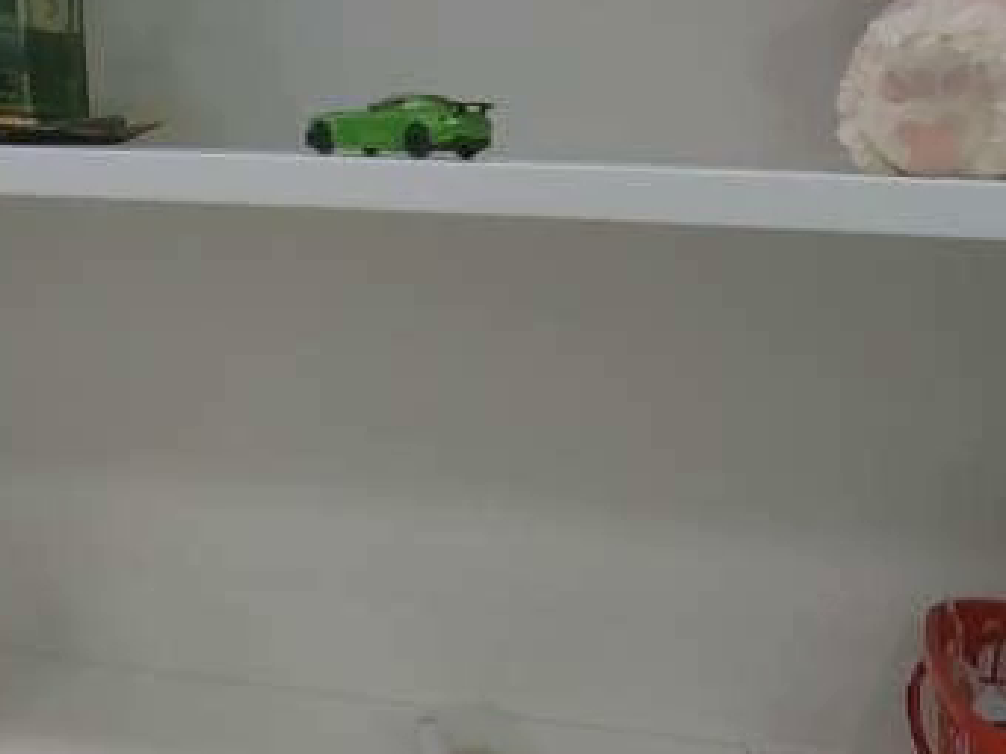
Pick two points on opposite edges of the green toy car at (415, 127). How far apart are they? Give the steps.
Real size ~ 7.9 cm
Opposite edges: (309, 127), (492, 127)
Size in the image = 492 - 309 = 183 px
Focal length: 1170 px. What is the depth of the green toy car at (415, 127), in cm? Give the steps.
Distance = focal length * real size / size in the image = 1170 * 7.9 / 183 = 50.5 cm
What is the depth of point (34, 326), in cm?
73.9
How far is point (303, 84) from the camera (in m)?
0.656
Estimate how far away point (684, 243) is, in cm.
63.7
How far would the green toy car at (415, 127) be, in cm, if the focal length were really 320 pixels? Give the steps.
Distance = focal length * real size / size in the image = 320 * 7.9 / 183 = 13.8 cm
